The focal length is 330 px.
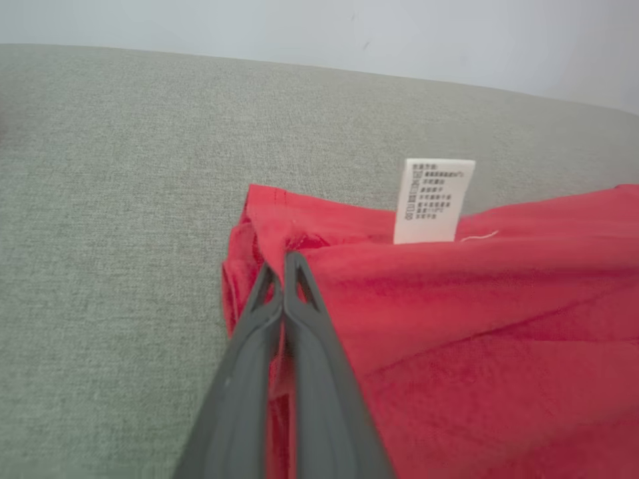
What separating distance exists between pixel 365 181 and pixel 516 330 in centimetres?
11.5

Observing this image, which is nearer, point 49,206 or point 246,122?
point 49,206

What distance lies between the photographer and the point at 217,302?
0.449 feet

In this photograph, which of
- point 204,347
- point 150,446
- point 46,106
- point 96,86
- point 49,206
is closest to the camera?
point 150,446

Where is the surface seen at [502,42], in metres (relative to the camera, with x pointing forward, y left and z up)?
(0.595, -0.314, 0.339)

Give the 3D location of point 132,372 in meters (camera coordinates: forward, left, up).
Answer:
(0.112, 0.071, -0.051)

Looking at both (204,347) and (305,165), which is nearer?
(204,347)

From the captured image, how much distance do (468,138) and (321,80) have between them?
0.480ft

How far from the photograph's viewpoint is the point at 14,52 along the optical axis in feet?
0.86

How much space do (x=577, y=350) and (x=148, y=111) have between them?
289mm

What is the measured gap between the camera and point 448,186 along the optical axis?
0.434 ft

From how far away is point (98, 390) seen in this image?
0.346ft

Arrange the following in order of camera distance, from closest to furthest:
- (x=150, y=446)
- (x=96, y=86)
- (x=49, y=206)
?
1. (x=150, y=446)
2. (x=49, y=206)
3. (x=96, y=86)

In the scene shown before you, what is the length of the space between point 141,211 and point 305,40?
0.47 m

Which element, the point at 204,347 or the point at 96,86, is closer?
the point at 204,347

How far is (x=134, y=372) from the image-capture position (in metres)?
0.11

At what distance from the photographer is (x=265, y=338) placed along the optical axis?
2.87 inches

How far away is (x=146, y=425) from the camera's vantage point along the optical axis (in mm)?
104

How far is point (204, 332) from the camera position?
0.419 feet

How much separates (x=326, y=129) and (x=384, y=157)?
1.91 inches

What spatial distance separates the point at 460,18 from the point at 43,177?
0.63m

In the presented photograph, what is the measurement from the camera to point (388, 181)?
218 millimetres

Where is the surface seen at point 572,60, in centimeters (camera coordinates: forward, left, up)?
(64.5, -46.9, 33.3)
